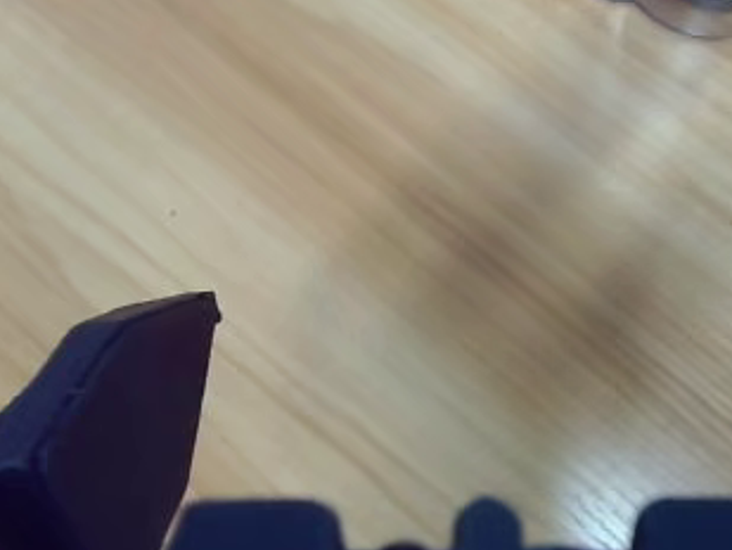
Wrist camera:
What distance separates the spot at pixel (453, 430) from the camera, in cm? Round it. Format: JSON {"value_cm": 24}
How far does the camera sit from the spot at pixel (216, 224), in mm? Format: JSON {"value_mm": 273}
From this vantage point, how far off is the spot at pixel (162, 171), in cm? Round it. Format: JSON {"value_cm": 28}
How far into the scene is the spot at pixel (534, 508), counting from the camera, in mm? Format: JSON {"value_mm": 227}
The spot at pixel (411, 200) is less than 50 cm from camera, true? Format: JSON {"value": true}
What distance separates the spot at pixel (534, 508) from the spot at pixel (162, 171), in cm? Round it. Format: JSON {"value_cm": 18}
